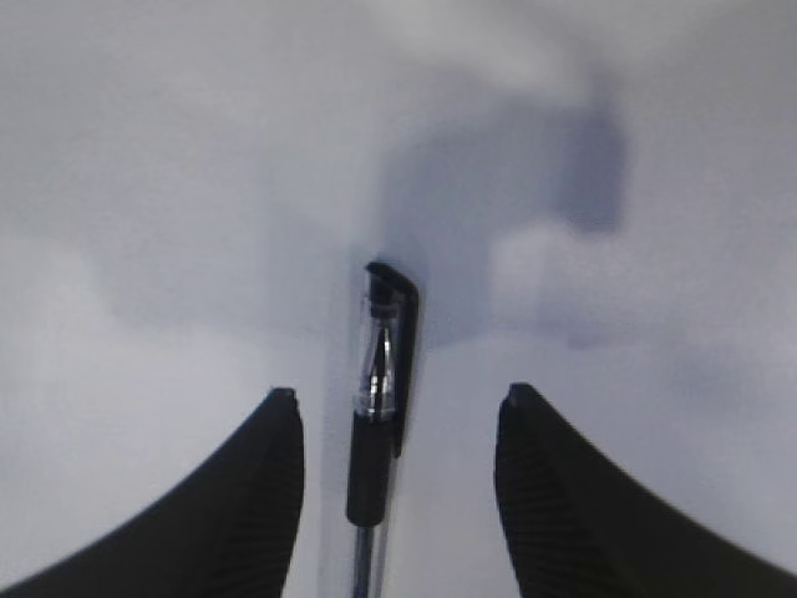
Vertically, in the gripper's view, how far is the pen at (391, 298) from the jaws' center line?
12 millimeters up.
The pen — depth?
136 millimeters.
